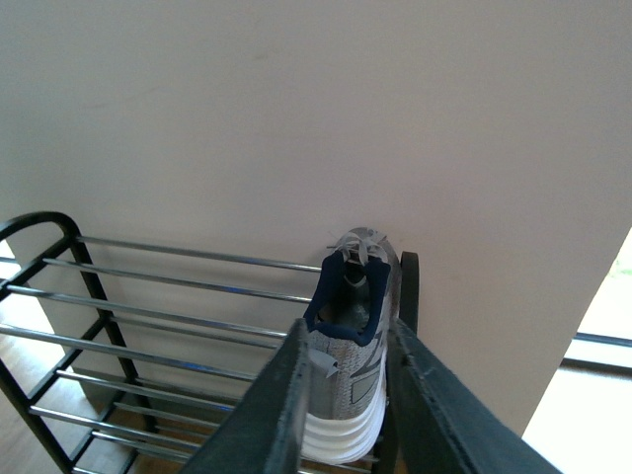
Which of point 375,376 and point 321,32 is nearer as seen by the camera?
point 375,376

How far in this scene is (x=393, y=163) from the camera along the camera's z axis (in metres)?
0.476

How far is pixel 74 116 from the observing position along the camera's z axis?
0.530 m

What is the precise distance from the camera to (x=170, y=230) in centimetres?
59.5

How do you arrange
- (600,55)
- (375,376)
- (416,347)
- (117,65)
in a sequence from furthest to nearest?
(117,65)
(600,55)
(375,376)
(416,347)

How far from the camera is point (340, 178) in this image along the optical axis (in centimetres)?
49.9

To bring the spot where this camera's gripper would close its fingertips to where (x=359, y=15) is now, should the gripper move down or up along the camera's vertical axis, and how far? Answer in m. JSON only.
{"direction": "up", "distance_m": 0.256}

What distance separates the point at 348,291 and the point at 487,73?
0.887ft

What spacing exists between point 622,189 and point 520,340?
255 mm

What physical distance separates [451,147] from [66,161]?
0.537m

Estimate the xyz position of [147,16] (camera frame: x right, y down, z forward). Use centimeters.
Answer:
(-19.2, -25.7, 44.4)

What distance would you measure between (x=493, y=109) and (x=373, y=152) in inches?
5.42

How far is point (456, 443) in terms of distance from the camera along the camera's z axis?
0.061m

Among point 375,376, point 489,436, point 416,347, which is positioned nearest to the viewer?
point 489,436

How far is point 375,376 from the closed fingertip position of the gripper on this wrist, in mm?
226

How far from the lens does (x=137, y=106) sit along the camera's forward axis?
0.505 meters

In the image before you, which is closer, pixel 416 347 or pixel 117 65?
pixel 416 347

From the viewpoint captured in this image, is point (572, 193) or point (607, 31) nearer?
point (607, 31)

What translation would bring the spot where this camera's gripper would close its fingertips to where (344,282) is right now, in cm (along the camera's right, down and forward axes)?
(1.9, 1.8, 28.5)

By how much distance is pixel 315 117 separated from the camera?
465mm

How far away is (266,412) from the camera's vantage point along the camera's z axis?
0.219 feet

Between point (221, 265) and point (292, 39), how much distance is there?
1.086 ft

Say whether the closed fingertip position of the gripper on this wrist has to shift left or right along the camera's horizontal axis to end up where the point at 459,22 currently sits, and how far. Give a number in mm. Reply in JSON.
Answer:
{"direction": "right", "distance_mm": 135}

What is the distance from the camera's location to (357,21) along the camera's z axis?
406 mm

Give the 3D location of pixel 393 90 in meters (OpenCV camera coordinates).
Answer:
(0.086, -0.167, 0.434)

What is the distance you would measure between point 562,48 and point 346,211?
28.8 cm

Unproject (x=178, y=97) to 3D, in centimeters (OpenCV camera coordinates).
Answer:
(-17.2, -18.0, 48.7)
